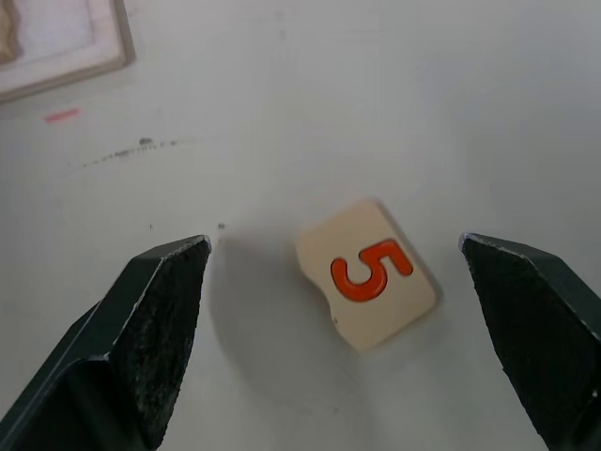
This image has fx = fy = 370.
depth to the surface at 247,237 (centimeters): 10.7
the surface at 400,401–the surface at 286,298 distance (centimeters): 3.9
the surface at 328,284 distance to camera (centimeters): 10.1
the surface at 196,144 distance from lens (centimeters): 11.8
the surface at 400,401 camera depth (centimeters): 9.2
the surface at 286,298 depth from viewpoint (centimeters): 10.1
